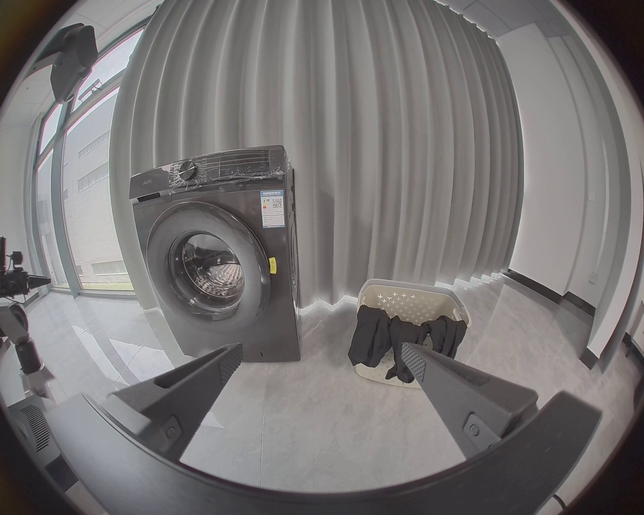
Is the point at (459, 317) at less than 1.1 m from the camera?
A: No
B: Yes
B: Yes
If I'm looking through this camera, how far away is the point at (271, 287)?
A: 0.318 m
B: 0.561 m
B: 0.561 m
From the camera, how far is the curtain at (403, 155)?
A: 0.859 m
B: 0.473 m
A: 0.859 m
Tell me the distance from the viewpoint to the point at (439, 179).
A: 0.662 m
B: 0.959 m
B: 0.959 m
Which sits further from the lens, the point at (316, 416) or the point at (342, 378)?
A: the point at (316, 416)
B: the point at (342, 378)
B: the point at (342, 378)
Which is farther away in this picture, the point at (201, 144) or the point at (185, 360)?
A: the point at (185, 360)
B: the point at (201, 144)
B: the point at (201, 144)
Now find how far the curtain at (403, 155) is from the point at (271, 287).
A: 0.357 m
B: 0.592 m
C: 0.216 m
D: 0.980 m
D: 0.980 m
